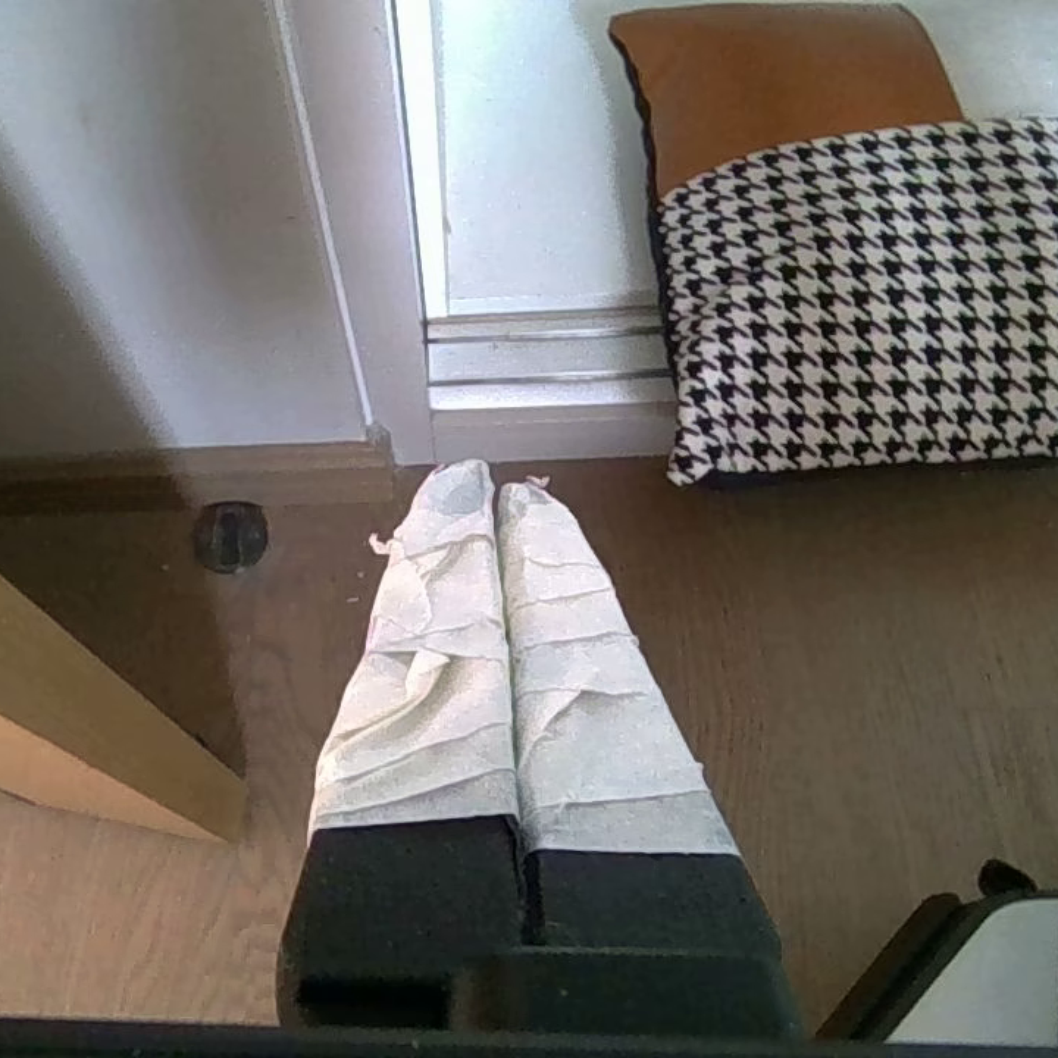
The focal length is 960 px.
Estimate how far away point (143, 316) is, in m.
0.599
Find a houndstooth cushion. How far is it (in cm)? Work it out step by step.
Location: (963, 291)
Edges: (989, 121), (998, 459)
Span in pixels = sqrt((998 - 989)**2 + (459 - 121)**2) = 338 px
Physical span ~ 23.3 cm
Distance = focal length * physical span / span in pixels = 960 * 23.3 / 338 = 66.2 cm
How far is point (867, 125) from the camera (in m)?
0.664
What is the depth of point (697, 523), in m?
0.752
